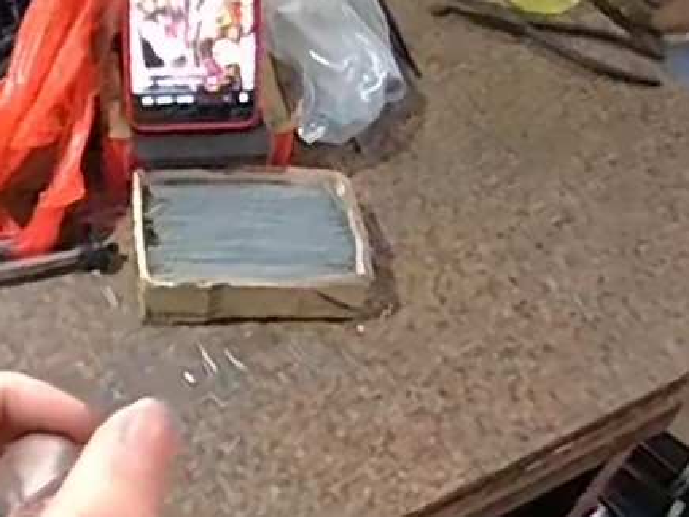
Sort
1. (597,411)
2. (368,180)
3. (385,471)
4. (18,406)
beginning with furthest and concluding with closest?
1. (368,180)
2. (597,411)
3. (385,471)
4. (18,406)

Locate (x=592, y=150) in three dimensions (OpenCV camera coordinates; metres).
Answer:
(0.170, -0.077, 0.711)

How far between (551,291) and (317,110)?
180mm

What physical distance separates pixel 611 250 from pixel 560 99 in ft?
0.48

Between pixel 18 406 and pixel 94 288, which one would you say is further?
pixel 94 288

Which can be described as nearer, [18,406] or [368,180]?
[18,406]

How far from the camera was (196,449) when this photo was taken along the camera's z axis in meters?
0.50

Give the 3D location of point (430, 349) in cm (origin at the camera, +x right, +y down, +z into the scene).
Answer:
(4.6, 5.0, 57.3)

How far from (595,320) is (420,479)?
164 mm

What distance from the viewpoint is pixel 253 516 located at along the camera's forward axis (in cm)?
48.6

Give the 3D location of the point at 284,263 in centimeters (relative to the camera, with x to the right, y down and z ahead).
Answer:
(-3.5, 0.2, 56.3)

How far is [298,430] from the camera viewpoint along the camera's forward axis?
1.716 feet

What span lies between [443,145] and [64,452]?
0.51m

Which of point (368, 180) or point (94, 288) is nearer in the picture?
point (94, 288)

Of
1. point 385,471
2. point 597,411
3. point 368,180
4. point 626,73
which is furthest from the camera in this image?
point 626,73

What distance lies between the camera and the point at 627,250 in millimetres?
658

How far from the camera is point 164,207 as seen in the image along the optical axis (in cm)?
56.0

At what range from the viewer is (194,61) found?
54.6 cm

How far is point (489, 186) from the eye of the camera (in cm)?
67.4

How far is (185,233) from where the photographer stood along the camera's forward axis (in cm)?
55.9

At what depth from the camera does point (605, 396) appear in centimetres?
57.6

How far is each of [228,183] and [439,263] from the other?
0.459 feet

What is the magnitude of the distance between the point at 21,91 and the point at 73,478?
0.36 m
